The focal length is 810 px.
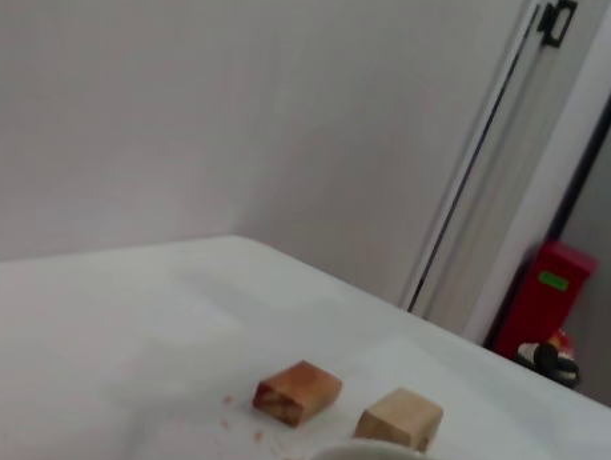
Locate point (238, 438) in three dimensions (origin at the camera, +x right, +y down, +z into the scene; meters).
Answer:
(-0.034, 0.105, 0.407)

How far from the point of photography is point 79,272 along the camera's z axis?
0.55 m

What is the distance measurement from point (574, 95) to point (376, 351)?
1850 mm

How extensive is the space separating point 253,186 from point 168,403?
1.285 feet

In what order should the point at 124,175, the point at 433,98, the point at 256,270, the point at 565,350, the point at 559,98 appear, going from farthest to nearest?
the point at 565,350 > the point at 559,98 > the point at 433,98 > the point at 256,270 > the point at 124,175

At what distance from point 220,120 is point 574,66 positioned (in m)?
1.76

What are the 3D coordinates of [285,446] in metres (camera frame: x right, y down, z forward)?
(-0.010, 0.111, 0.413)

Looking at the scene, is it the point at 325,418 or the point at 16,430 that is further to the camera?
the point at 325,418

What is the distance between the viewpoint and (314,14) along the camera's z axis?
2.454 ft

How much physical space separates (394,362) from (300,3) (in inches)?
12.84

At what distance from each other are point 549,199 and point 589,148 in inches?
11.46

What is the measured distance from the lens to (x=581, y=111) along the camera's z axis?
2.42 m

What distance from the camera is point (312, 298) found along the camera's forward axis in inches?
26.88

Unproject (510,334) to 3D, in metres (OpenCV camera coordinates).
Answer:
(0.705, 0.359, 2.809)

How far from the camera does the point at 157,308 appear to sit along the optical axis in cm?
53.9

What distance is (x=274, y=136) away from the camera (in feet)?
2.56

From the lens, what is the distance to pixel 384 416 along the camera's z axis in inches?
16.35

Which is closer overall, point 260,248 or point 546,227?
point 260,248

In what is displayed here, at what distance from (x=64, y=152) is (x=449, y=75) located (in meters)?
0.75

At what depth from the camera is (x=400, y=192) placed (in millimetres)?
1196

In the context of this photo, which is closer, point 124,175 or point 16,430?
point 16,430

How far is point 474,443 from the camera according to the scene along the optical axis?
500 mm

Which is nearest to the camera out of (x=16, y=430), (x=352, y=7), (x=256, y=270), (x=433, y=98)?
(x=16, y=430)
